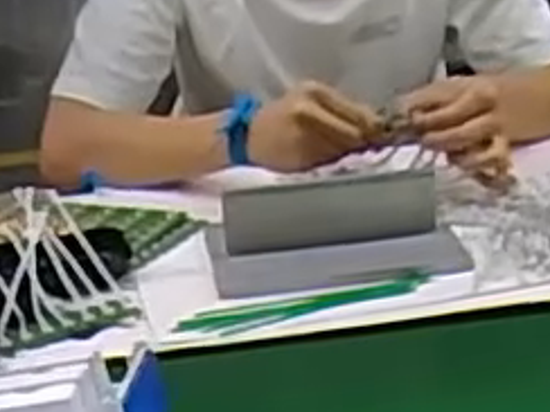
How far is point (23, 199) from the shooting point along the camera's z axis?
103.9 centimetres

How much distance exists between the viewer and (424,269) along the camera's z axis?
3.327 ft

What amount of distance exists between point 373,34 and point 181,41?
7.83 inches

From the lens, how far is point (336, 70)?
1.38 meters

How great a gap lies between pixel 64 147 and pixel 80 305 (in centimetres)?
32.9

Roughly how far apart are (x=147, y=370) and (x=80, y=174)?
18.01 inches

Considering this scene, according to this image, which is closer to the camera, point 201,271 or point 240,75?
point 201,271

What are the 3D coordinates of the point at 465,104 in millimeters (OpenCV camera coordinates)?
(159, -85, 1112)

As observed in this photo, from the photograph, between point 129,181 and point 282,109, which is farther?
point 129,181

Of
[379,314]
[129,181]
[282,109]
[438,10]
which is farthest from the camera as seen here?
[438,10]

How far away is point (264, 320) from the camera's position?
3.136 feet

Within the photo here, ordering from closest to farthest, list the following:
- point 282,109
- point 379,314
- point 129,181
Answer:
1. point 379,314
2. point 282,109
3. point 129,181

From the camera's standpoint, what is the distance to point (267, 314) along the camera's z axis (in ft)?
3.17

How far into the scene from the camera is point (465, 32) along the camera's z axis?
1.38 m

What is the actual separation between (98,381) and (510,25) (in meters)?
0.73

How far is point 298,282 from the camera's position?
3.378ft

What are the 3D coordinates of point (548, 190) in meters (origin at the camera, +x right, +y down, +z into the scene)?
(0.226, -0.013, 1.094)

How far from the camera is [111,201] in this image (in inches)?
46.06

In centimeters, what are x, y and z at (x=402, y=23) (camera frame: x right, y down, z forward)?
(13.2, -18.8, 138.0)

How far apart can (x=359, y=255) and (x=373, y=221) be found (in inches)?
1.21

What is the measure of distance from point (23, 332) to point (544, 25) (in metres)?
0.65

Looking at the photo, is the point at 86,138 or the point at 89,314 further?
the point at 86,138

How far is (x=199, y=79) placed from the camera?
1.38m
